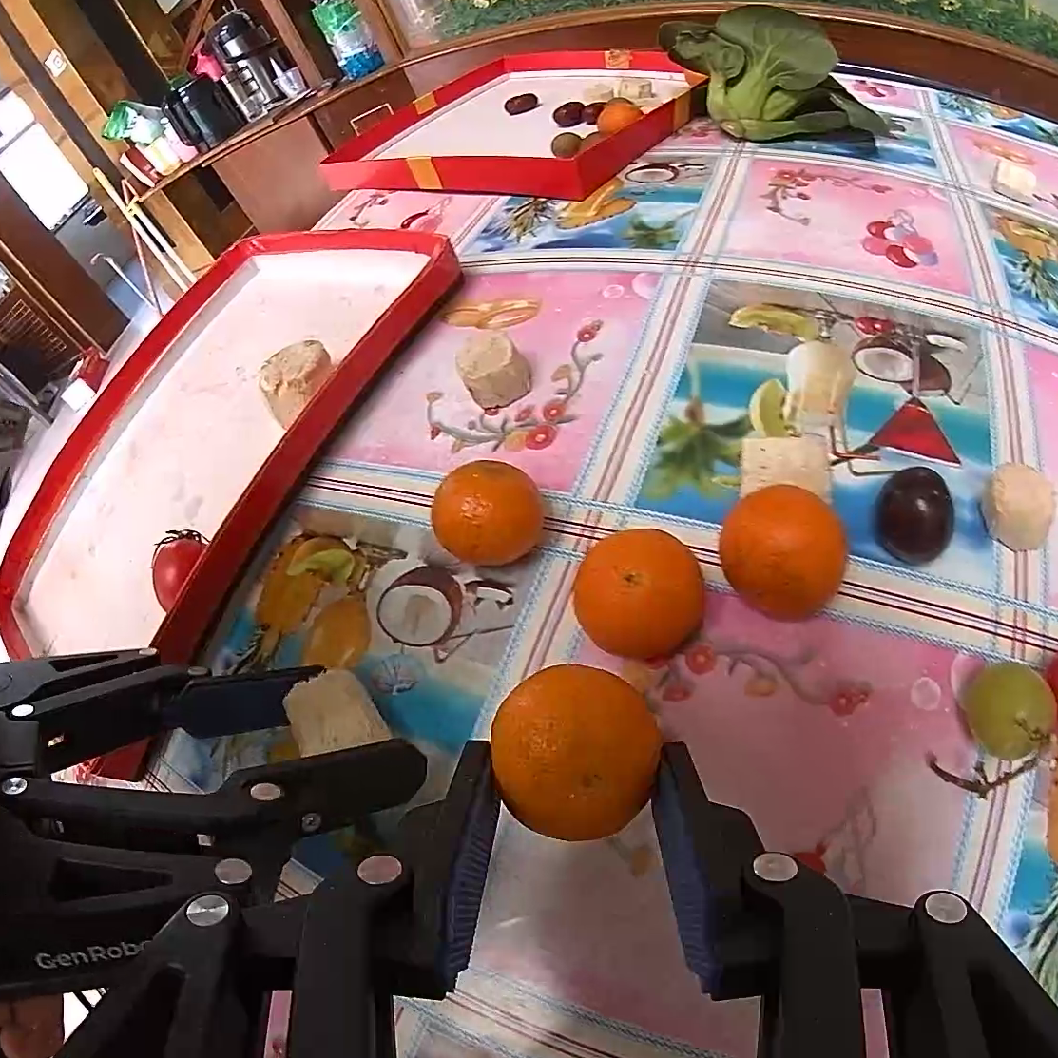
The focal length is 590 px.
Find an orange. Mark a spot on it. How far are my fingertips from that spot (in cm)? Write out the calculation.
Where the fingertips would meet: pixel (576, 768), depth ≈ 12.9 cm
Orange: pixel (574, 736), depth ≈ 10.5 cm
Ahead = object depth - fingertip depth = 10.5 - 12.9 = -2.4 cm
Right of the fingertips ≈ -0.1 cm
Down from the fingertips ≈ -1.3 cm
Straight-line distance = √(ahead² + right² + down²) = √((-2.4)² + (-0.1)² + (-1.3)²) = 2.7 cm
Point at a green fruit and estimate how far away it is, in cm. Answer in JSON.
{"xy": [1008, 702], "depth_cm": 11.7}
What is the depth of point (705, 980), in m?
0.066
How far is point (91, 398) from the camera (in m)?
2.177
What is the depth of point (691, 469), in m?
0.192
